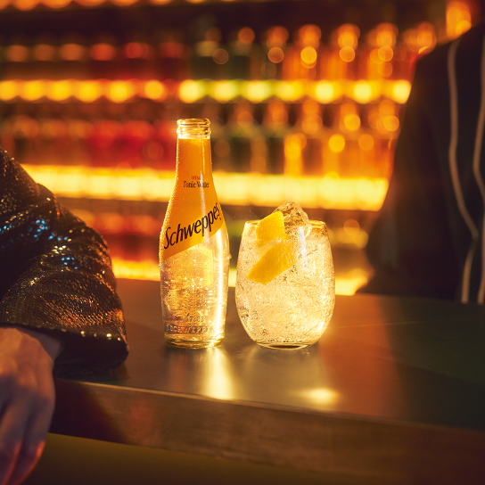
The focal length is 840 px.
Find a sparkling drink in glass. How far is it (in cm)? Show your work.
Position in the image: (285, 279)
Edge pixels: (283, 347), (287, 202)
Apparent size = √((287 - 283)² + (347 - 202)²) = 145 px
Actual size ≈ 11.6 cm
Distance = focal length · actual size / apparent size = 840 · 11.6 / 145 = 67.2 cm
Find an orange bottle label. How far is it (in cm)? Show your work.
Position in the image: (191, 201)
Edge pixels: (182, 250), (201, 139)
Apparent size = √((201 - 182)² + (250 - 139)²) = 113 px
Actual size ≈ 9.3 cm
Distance = focal length · actual size / apparent size = 840 · 9.3 / 113 = 69.1 cm
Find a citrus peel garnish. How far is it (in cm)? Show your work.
Position in the image: (275, 250)
Edge pixels: (267, 283), (277, 210)
Apparent size = √((277 - 267)² + (283 - 210)²) = 74 px
Actual size ≈ 5.8 cm
Distance = focal length · actual size / apparent size = 840 · 5.8 / 74 = 65.8 cm
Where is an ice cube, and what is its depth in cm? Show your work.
Position in the image: (292, 214)
Edge pixels: (279, 206), (308, 223)
Apparent size = √((308 - 279)² + (223 - 206)²) = 34 px
Actual size ≈ 2.8 cm
Distance = focal length · actual size / apparent size = 840 · 2.8 / 34 = 69.2 cm
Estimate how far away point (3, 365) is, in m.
0.554
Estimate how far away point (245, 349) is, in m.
0.677
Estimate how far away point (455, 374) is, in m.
0.626
